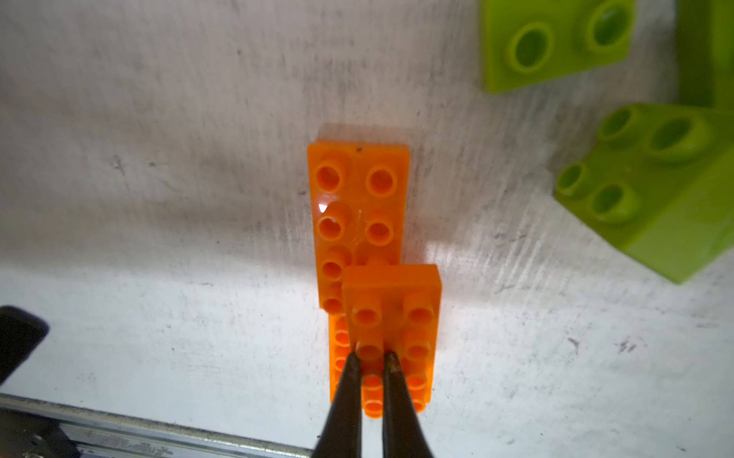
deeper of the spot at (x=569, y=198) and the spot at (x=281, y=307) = The spot at (x=281, y=307)
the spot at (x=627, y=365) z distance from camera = 123 millimetres
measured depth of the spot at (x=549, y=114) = 80 millimetres
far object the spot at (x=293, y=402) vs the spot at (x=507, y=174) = The spot at (x=293, y=402)
